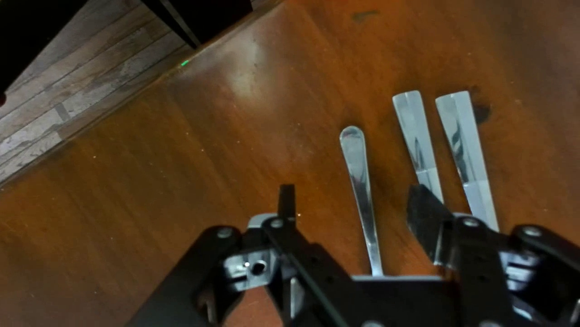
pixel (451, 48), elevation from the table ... 0.0 centimetres
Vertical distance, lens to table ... 19.1 centimetres
